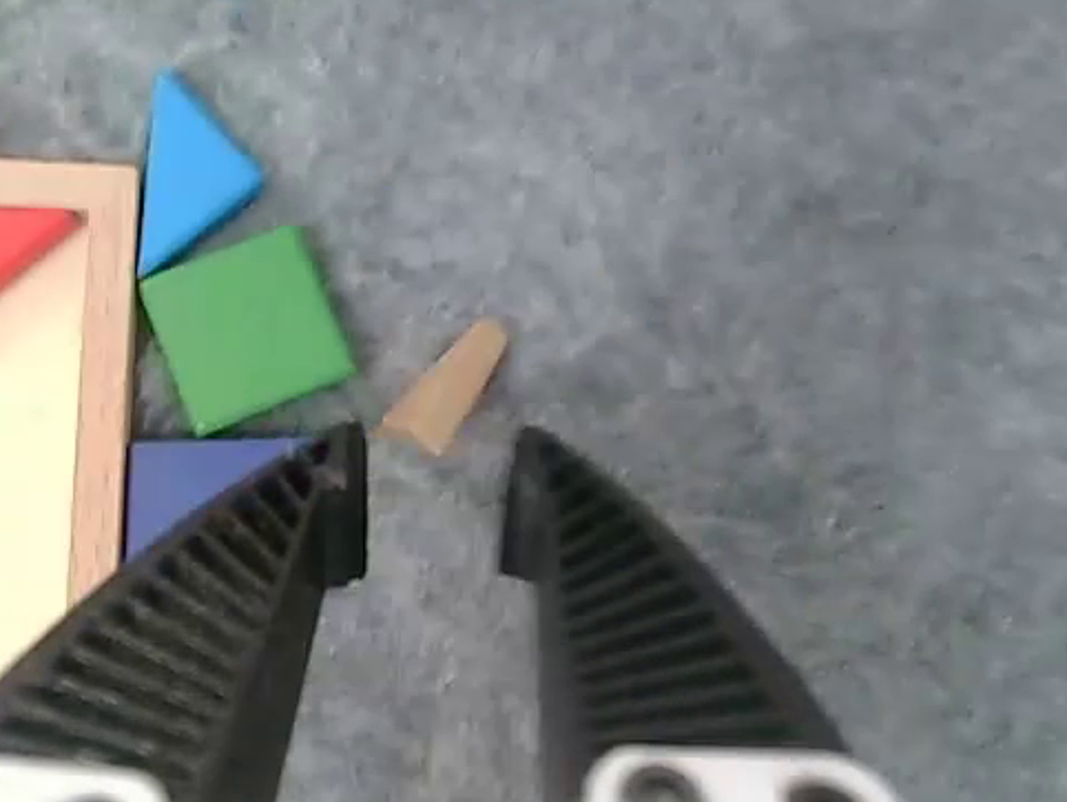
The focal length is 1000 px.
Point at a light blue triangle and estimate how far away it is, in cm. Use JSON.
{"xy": [200, 180], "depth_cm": 21.7}
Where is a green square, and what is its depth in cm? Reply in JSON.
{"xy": [244, 317], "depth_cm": 21.2}
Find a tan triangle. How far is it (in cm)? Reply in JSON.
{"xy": [434, 406], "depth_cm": 22.1}
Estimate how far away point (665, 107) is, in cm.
24.1
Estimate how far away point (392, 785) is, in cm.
20.5
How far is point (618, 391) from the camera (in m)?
0.226
